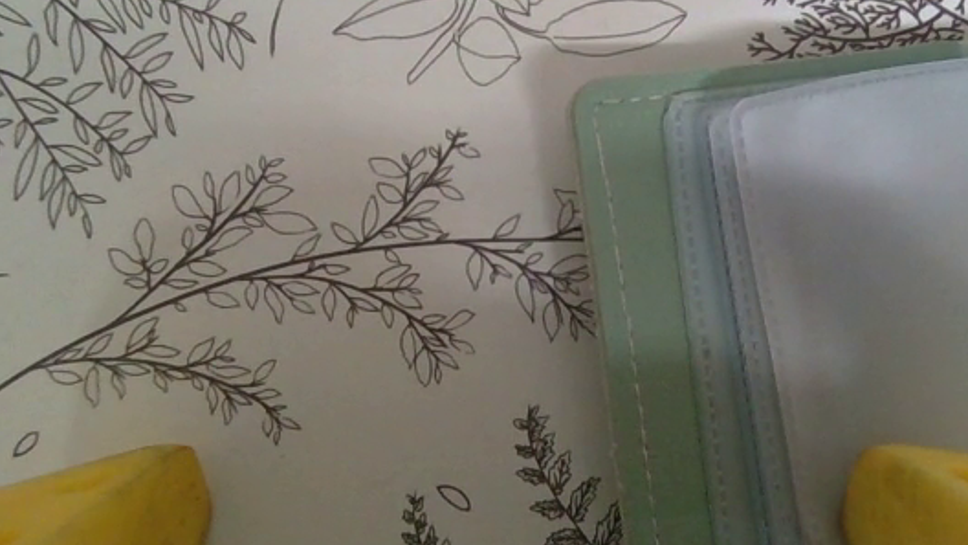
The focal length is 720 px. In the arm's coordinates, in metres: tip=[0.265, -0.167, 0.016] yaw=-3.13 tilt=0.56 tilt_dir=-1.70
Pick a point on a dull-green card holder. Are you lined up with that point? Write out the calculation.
Dull-green card holder: at (624, 378)
Where the gripper would land: (555, 463)
Error right in the picture ≈ 0.009 m
Error up in the picture ≈ 0.012 m
Picture right, in the arm's axes = (cos(yaw), sin(yaw)) = (cos(-3.13), sin(-3.13)) = (-1.000, -0.012)
Picture up, in the arm's axes = (-sin(yaw), cos(yaw)) = (0.012, -1.000)
Move = error right * picture right + error up * picture up = 0.009 * (-1.000, -0.012) + 0.012 * (0.012, -1.000) = (-0.009, -0.012) m
Target = tip + move = (0.265, -0.167) + (-0.009, -0.012) = (0.256, -0.179) m
Length of the move = sqrt((-0.009)^2 + (-0.012)^2) = 0.015 m
Lined up (within 0.02 m)? 0.015 < 0.02, so yes
